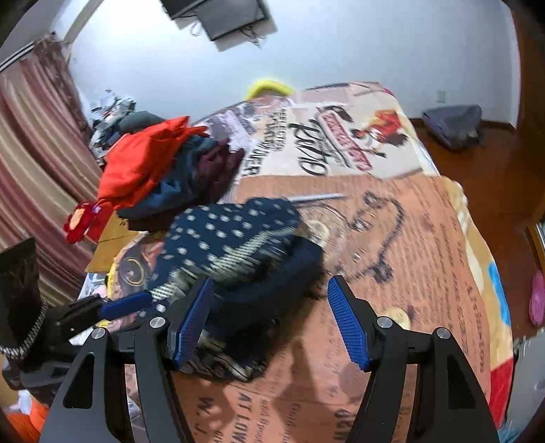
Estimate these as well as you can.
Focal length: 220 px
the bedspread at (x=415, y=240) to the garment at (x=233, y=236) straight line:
225 mm
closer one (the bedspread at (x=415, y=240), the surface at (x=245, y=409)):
the surface at (x=245, y=409)
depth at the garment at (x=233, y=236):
258 mm
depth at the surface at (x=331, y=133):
535 mm
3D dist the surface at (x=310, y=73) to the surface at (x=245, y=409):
1495 mm
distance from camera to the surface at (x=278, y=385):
155 mm
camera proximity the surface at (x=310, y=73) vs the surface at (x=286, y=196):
the surface at (x=286, y=196)
